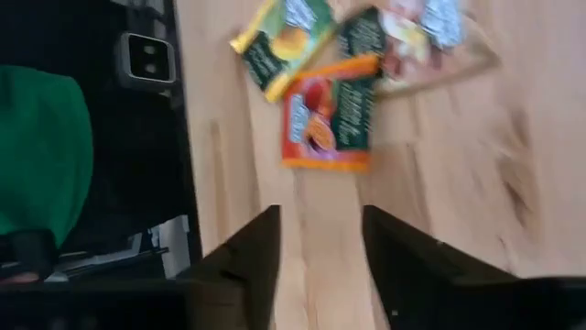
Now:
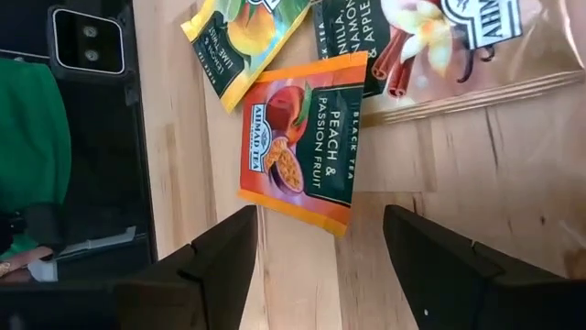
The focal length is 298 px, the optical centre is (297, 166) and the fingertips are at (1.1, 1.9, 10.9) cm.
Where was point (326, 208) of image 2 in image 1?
[350, 157]
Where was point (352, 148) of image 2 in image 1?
[369, 113]
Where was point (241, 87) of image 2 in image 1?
[282, 84]
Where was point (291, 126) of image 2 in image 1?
[324, 106]
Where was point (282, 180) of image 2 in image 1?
[318, 144]
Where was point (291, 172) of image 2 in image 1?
[325, 137]
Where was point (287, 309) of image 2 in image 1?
[321, 247]
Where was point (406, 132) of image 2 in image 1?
[402, 103]
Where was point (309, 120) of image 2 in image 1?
[337, 100]
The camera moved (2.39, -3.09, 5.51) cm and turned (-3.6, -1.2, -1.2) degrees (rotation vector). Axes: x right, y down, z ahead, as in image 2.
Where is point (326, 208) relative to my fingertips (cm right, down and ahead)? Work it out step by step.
Match in image 1: (350, 157)
Lens distortion: small
With the camera's turn undone = (350, 157) rotated by (3.6, 1.2, 1.2) degrees = (357, 139)
Disparity in y = 139 - 208 = -69 px
Pixels from centre = 139 - 166 = -27 px
Depth = (focal length * move down - pixels from centre * move ahead) / disparity = (298 * (-3.09) - (-27) * 5.51) / (-69) = (-920.82 - (-148.77)) / (-69) = -772.05 / (-69) = 11.2 cm
Right of the camera = (x - centre x) * depth / focal length = (326 - 297) * 11.2 / 298 = 1.1 cm
Down from the camera = (y - centre y) * depth / focal length = (208 - 166) * 11.2 / 298 = 1.6 cm
From the fingertips = (right, down, depth) - fingertips = (1.1, 1.6, 11.2) - (1.1, 1.9, 10.9) = (0.0, -0.3, 0.3) cm
Would the fingertips close on that exact spot? yes
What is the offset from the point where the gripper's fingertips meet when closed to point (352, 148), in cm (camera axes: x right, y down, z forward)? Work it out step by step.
Match in image 1: (369, 113)
Lens distortion: small
With the camera's turn undone = (369, 113) rotated by (3.6, 1.2, 1.2) degrees = (378, 95)
Disparity in y = 95 - 148 = -53 px
Pixels from centre = 95 - 166 = -71 px
Depth = (focal length * move down - pixels from centre * move ahead) / disparity = (298 * (-3.09) - (-71) * 5.51) / (-53) = (-920.82 - (-391.21)) / (-53) = -529.61 / (-53) = 10.0 cm
Right of the camera = (x - centre x) * depth / focal length = (352 - 297) * 10.0 / 298 = 1.8 cm
Down from the camera = (y - centre y) * depth / focal length = (148 - 166) * 10.0 / 298 = -0.6 cm
From the fingertips = (right, down, depth) - fingertips = (1.8, -0.6, 10.0) - (1.1, 1.9, 10.9) = (0.7, -2.5, -0.9) cm
Would the fingertips close on that exact spot? no
